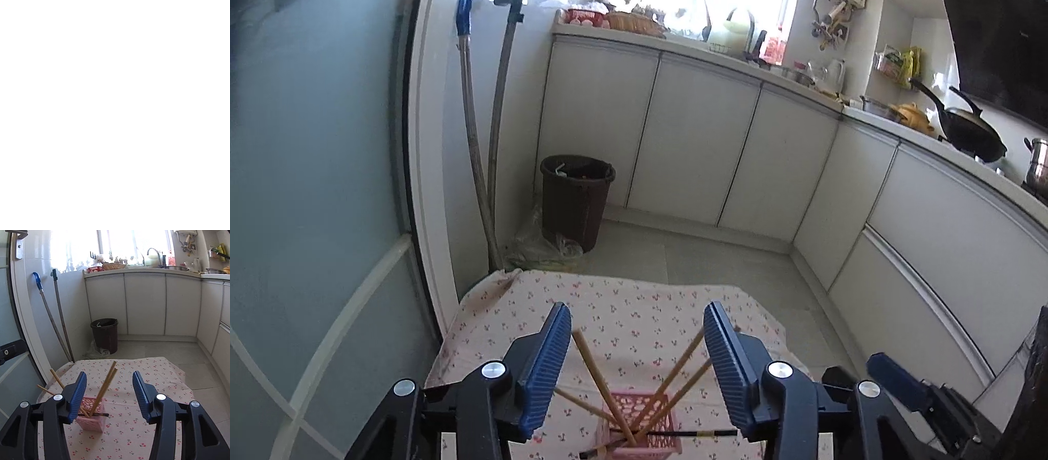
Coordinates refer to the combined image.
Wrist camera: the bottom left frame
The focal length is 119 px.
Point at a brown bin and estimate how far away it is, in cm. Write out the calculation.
Position in the image: (105, 335)
Opposite edges: (93, 335), (117, 336)
Apparent span = sqrt((117 - 93)^2 + (336 - 335)^2) = 24 px
Actual span: about 22.3 cm
Distance = focal length * actual span / apparent span = 119 * 22.3 / 24 = 110.6 cm
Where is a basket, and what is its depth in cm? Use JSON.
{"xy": [90, 424], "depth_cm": 26.7}
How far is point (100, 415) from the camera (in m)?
0.268
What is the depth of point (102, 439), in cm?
26.8
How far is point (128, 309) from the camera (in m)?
1.143
